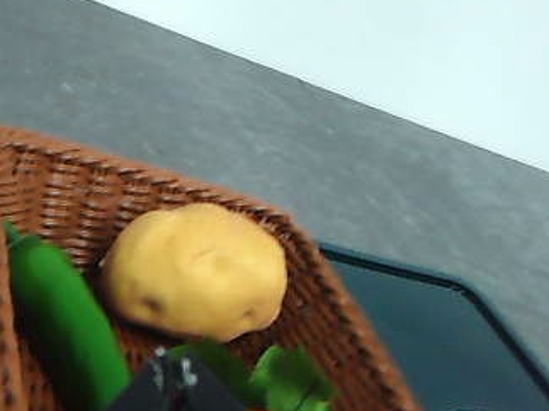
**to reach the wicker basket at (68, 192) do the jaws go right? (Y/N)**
N

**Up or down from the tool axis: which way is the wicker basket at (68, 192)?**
down

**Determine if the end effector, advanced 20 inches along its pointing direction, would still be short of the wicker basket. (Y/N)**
N

